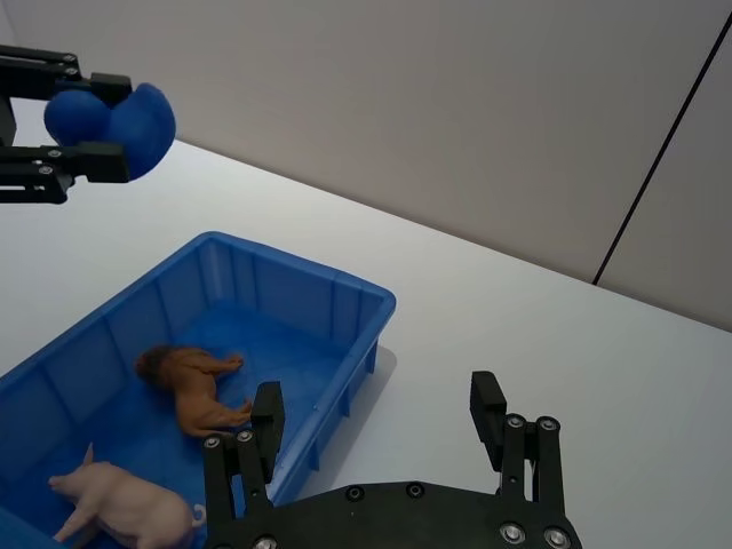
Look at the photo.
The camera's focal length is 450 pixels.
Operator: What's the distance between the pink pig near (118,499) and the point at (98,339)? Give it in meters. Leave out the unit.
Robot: 0.106
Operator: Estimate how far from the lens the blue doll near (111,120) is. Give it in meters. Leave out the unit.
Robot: 0.208
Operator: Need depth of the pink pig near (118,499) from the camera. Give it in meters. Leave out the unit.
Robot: 0.243
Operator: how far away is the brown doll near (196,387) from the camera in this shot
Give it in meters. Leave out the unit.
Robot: 0.306
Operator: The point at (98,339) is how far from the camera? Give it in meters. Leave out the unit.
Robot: 0.298
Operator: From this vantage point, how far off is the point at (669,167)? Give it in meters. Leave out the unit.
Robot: 0.399
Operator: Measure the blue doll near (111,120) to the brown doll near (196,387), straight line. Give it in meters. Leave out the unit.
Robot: 0.178
